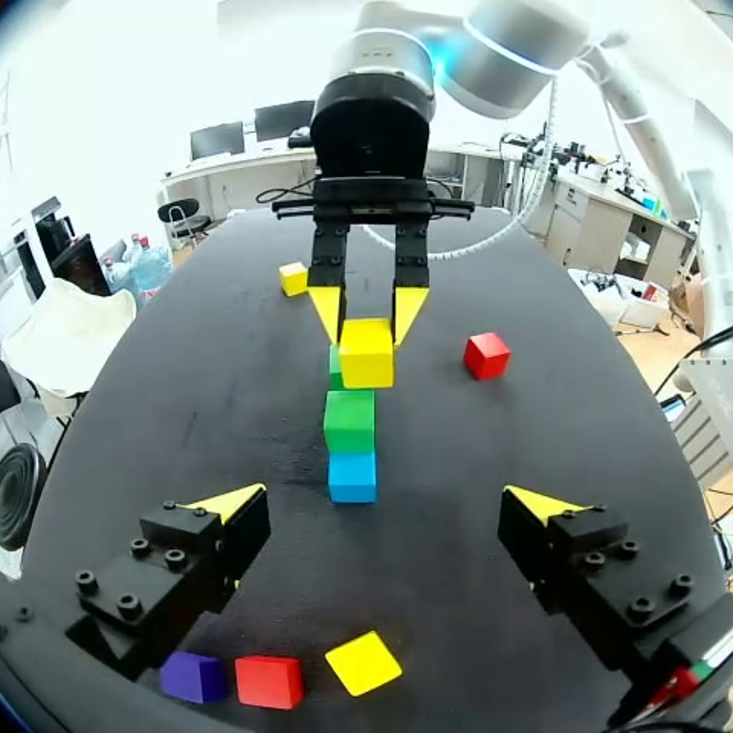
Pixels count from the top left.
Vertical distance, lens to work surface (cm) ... 22
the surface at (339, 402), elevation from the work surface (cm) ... 6
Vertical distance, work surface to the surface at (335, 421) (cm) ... 6
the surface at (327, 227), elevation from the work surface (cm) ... 14
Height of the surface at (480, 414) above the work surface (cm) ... 0
